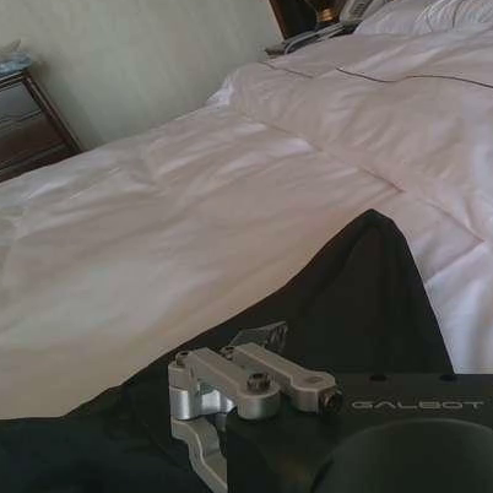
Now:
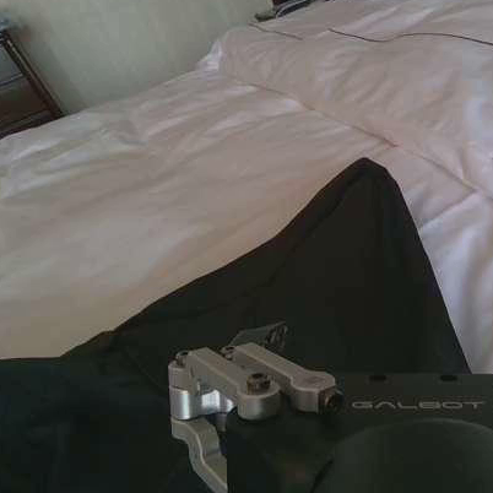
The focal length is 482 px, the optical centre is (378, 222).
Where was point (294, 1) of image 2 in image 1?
[304, 35]
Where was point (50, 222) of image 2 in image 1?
[63, 266]
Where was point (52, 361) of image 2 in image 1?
[57, 420]
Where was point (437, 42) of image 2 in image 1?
[442, 85]
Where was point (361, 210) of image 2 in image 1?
[367, 264]
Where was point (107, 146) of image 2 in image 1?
[120, 185]
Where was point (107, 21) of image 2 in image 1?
[122, 56]
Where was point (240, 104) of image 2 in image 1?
[250, 144]
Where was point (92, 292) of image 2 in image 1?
[102, 341]
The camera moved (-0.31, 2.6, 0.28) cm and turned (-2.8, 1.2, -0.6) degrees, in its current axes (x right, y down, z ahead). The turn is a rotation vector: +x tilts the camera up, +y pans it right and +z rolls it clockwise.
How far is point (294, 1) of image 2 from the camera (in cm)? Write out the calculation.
Match in image 1: (304, 35)
Lens distortion: small
Without the rotation = (304, 35) rotated by (2.8, -1.2, 0.6) degrees = (294, 6)
Parallax in y = 6 - 1 = 5 px, too small to triangulate
Estimated depth ~ 218.0 cm
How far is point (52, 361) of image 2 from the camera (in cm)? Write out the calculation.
Match in image 1: (57, 420)
Lens distortion: too large to triangulate
Estimated depth ~ 35.5 cm
